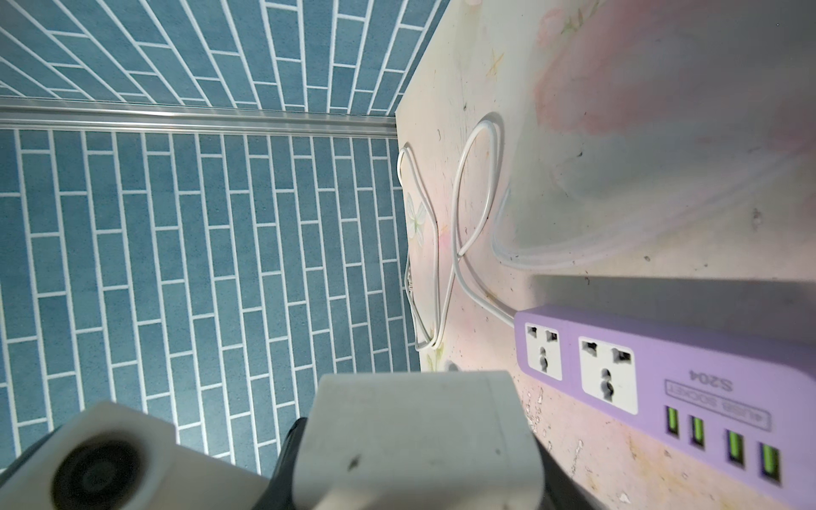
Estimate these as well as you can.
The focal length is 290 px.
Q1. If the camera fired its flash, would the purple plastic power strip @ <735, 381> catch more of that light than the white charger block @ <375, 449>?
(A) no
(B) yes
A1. A

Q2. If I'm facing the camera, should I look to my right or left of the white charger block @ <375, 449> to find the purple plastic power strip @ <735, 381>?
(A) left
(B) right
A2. A

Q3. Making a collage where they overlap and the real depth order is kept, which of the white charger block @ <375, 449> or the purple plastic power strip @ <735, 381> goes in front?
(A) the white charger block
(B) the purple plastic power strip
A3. A

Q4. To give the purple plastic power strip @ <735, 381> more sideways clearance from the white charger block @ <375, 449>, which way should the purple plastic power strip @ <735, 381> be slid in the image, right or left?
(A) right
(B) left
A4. A

